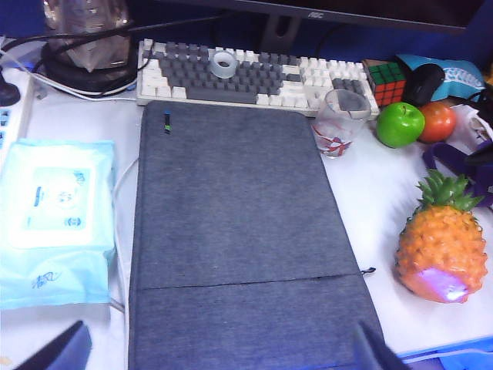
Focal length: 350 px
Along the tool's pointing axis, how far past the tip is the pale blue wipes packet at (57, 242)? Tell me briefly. Something like 0.215m.
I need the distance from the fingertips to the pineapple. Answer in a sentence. That's about 0.412m.
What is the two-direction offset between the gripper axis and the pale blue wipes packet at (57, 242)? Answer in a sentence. The gripper should go 0.189m left and 0.141m down.
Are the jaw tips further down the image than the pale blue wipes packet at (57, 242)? Yes.
